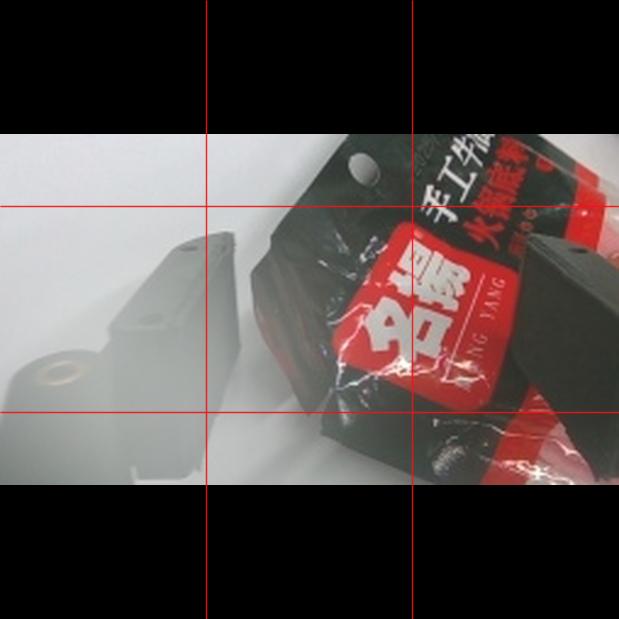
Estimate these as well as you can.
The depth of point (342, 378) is 9.9 centimeters.
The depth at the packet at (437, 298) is 11.2 centimeters.
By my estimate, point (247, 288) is 11.9 centimeters from the camera.
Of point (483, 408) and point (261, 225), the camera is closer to point (483, 408).
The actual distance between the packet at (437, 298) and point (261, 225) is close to 4.5 centimeters.
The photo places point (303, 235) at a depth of 10.8 centimeters.
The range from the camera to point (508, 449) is 9.9 centimeters.
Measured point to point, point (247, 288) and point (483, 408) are 5.6 centimeters apart.
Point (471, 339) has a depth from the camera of 10.6 centimeters.
